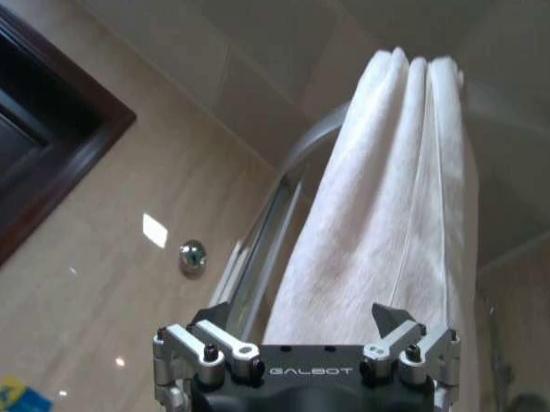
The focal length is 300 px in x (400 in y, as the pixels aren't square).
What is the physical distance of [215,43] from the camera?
1094 millimetres

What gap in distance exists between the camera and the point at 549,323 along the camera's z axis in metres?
0.836

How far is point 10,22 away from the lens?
1072mm

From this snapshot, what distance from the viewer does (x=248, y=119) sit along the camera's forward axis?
1216 millimetres

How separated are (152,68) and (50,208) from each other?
0.566 m

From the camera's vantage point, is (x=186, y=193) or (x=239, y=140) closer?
(x=186, y=193)

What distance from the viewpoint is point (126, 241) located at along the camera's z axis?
0.947 metres

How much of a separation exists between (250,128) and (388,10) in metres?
0.600

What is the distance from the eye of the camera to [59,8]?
46.63 inches

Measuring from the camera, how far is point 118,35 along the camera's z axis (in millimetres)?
1225

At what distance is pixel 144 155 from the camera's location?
108.4 cm

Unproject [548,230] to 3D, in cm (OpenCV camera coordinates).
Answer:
(88.5, 6.0, 93.3)

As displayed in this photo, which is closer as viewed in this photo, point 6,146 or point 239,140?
point 6,146

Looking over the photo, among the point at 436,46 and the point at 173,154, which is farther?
the point at 173,154

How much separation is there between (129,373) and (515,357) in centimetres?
111.2

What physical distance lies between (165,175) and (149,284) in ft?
0.990

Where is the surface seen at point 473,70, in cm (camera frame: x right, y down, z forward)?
(54.9, -27.9, 80.8)

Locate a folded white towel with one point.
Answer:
(385,199)
